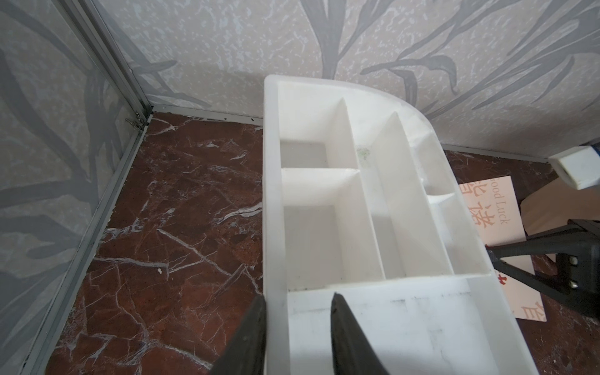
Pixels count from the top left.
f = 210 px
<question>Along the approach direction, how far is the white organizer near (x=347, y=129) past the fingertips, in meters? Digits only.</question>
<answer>0.108</answer>
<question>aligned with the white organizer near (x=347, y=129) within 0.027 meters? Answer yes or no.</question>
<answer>No.</answer>
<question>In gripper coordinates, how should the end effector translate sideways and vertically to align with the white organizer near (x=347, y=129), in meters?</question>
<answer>right: 0.039, up: 0.050</answer>
